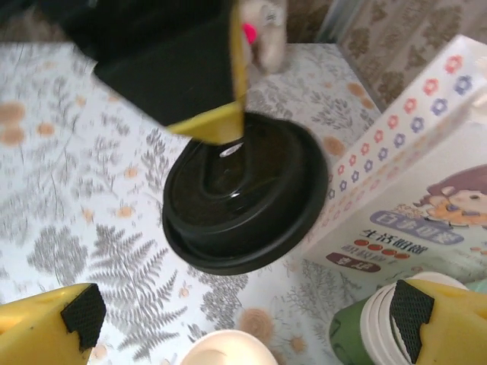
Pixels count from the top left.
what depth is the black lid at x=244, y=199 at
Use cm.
13.3 cm
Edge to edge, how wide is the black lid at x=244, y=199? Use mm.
84 mm
